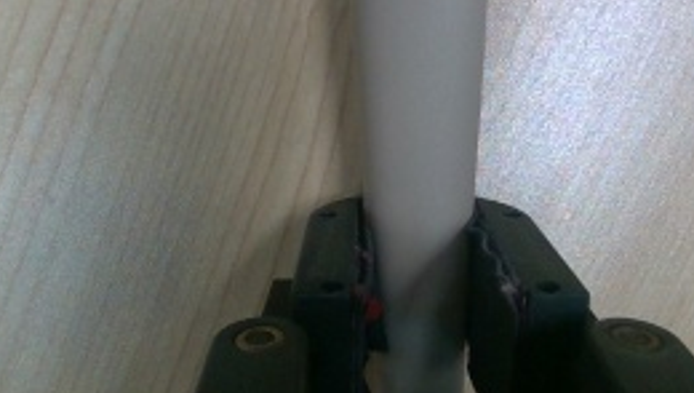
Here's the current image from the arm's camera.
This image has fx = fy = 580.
Q: The point at (86, 68) to the pale grey handle at (417, 110), how far? Roughly is fine.
A: ~6 centimetres
Q: how far apart the point at (660, 97) and the point at (260, 215)
Roughly is fine.
A: ~8 centimetres
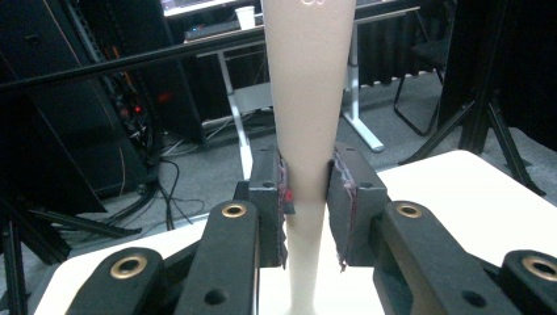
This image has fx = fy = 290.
Q: The point at (254, 100) to the point at (259, 54), how far? Roughly is fine.
A: ~29 centimetres
Q: how far apart the point at (21, 201) and the pale tapered post at (309, 131)
Roughly is fine.
A: ~141 centimetres
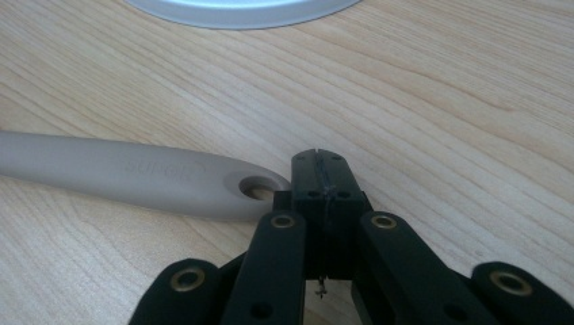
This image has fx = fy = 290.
Q: The point at (536, 23) to the handle at (127, 178), how far? Roughly is fine.
A: ~21 centimetres
Q: how far apart the point at (34, 188) and the point at (456, 126)
Roughly is fine.
A: ~17 centimetres
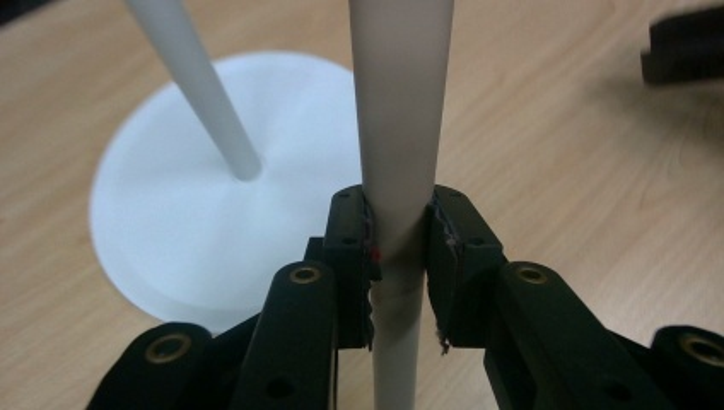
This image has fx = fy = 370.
Q: The white rod at (402, 154) to the point at (386, 277), how far? Roughly is fine.
A: ~4 centimetres
Q: how far apart the point at (397, 209) and the point at (682, 79)
Roughly is fine.
A: ~23 centimetres
